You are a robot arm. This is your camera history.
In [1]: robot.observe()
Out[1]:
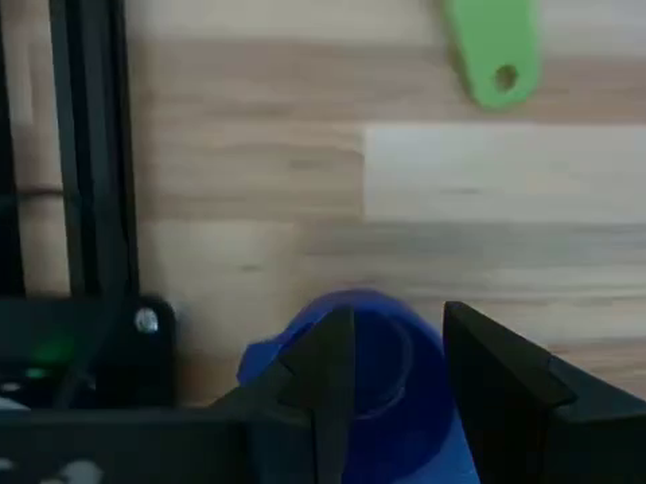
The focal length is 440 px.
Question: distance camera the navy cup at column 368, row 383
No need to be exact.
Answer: approx. 18 centimeters

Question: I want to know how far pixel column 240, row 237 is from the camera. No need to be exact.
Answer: approx. 20 centimeters

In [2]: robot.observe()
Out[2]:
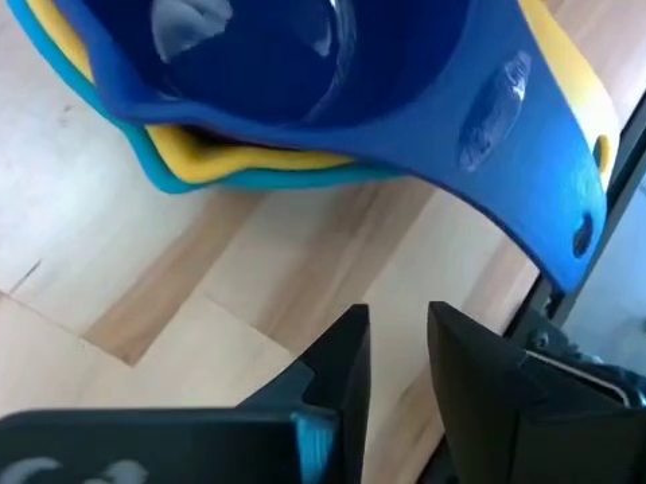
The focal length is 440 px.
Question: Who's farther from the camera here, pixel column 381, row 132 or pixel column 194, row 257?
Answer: pixel column 194, row 257

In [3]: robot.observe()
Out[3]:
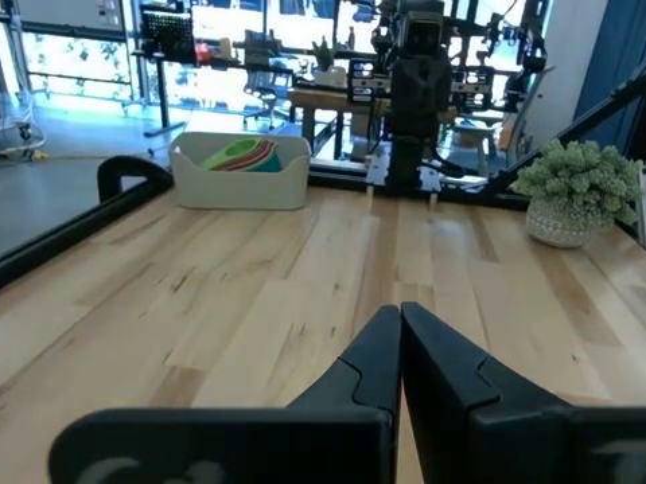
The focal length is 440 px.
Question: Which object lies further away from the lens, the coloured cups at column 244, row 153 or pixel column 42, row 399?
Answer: the coloured cups at column 244, row 153

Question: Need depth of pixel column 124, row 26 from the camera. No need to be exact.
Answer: approx. 481 centimeters

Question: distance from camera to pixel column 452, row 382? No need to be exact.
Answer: approx. 6 centimeters

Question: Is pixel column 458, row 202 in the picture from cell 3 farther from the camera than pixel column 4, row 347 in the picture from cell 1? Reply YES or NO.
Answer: YES

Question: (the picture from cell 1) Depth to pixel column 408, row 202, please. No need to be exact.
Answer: approx. 20 centimeters

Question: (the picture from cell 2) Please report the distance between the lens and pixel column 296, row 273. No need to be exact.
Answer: approx. 13 centimeters

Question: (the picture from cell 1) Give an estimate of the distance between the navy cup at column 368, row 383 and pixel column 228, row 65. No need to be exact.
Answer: approx. 15 centimeters

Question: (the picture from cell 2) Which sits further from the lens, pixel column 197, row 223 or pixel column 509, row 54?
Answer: pixel column 197, row 223

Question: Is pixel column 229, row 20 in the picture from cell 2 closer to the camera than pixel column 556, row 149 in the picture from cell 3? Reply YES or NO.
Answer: YES

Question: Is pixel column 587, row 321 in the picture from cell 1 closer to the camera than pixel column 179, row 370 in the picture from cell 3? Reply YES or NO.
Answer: YES

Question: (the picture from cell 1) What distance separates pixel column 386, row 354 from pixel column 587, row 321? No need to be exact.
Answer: approx. 10 centimeters

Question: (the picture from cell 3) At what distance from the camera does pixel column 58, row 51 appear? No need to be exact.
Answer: approx. 500 centimeters

